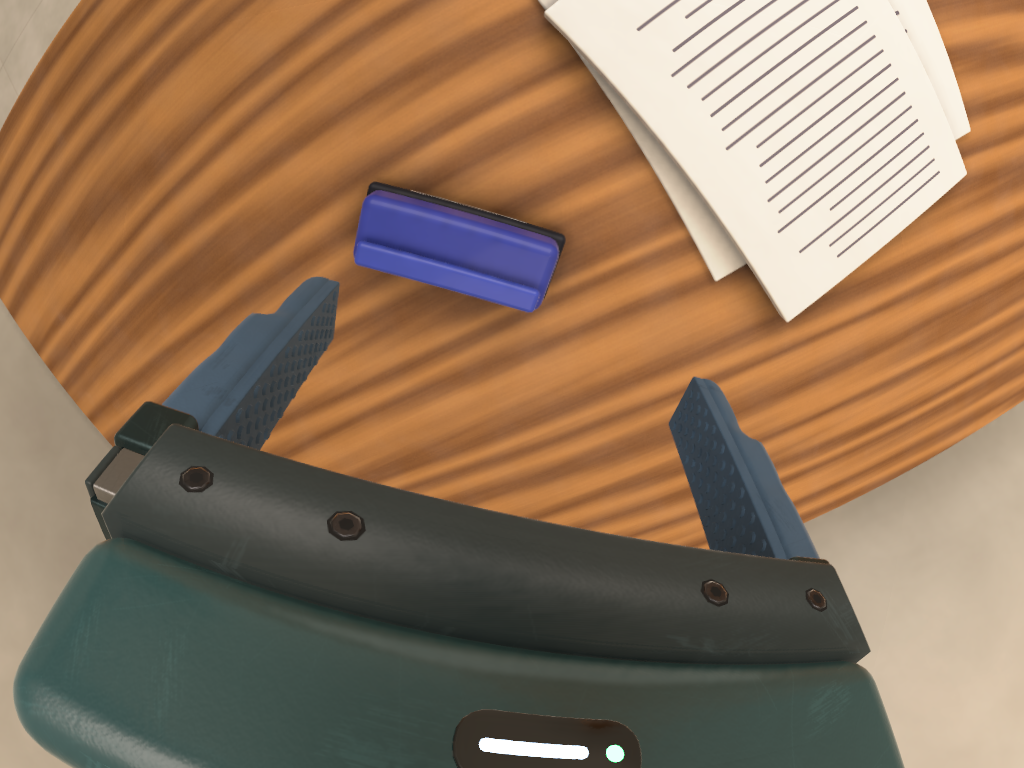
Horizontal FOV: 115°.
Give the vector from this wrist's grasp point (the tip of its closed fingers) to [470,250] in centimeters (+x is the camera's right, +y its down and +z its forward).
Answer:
(-2.9, -8.1, 17.9)

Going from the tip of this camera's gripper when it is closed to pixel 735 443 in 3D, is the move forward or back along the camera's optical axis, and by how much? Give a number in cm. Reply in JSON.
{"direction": "back", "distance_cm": 2.7}

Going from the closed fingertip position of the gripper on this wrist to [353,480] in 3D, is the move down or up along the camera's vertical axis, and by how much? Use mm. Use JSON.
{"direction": "down", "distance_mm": 21}

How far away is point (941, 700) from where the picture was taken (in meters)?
0.53

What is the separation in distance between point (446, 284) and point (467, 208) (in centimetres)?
6.0

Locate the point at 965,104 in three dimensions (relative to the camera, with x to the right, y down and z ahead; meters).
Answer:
(0.397, -0.244, 0.269)

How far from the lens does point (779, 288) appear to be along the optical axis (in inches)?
14.11

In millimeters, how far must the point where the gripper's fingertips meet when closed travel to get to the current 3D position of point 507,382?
284

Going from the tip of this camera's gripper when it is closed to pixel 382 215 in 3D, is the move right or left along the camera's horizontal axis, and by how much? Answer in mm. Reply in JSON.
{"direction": "left", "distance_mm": 87}

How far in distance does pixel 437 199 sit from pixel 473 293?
0.248 feet

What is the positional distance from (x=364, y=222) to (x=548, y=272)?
0.13 meters

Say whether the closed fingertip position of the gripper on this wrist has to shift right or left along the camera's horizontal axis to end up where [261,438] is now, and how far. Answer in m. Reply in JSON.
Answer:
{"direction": "left", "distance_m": 0.056}

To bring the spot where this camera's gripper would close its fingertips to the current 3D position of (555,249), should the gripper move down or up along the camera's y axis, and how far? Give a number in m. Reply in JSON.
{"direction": "up", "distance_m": 0.082}

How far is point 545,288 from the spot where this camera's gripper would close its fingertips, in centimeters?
20.5

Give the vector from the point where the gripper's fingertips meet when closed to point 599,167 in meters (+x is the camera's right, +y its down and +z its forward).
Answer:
(0.061, -0.146, 0.185)

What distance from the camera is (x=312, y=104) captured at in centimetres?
31.3

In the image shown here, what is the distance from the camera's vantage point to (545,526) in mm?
67

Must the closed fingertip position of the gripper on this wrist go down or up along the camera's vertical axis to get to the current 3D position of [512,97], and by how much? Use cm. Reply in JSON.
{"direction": "up", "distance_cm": 18.9}

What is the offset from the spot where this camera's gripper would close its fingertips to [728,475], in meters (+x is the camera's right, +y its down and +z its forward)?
(0.054, 0.032, -0.033)

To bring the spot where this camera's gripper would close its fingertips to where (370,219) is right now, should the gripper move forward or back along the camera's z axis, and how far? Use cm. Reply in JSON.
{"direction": "forward", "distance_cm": 16.8}
